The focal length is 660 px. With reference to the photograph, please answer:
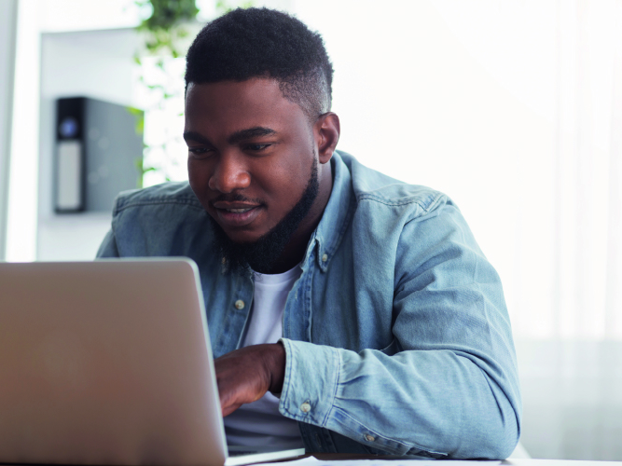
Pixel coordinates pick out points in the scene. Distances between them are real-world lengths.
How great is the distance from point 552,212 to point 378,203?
112 cm

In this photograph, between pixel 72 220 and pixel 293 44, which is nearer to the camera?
pixel 293 44

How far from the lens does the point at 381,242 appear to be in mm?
1073

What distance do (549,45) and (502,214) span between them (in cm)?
55

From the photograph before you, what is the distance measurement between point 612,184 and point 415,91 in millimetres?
672

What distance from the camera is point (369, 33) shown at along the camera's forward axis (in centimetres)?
218

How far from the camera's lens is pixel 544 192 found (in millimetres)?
2077

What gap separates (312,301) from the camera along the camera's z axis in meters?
1.13

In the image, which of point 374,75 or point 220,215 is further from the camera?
point 374,75

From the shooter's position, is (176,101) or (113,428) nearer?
(113,428)

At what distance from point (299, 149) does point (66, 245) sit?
57.8 inches

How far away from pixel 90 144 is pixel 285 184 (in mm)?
1338

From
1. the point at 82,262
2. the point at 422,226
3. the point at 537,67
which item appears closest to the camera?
the point at 82,262

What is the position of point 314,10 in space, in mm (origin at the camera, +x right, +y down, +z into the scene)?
(12, -755, 2225)

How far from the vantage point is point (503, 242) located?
82.7 inches

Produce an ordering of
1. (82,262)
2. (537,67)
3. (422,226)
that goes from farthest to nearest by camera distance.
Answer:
1. (537,67)
2. (422,226)
3. (82,262)

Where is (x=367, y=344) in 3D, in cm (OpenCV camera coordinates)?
(9, 18, 106)

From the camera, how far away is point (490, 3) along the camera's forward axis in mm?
2107

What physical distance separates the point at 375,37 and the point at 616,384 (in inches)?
52.6

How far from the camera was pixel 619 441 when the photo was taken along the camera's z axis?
2.03m

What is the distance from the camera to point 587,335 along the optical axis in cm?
205

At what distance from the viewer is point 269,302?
3.84 ft

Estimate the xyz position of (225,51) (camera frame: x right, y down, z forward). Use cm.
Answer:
(-14, -30, 110)
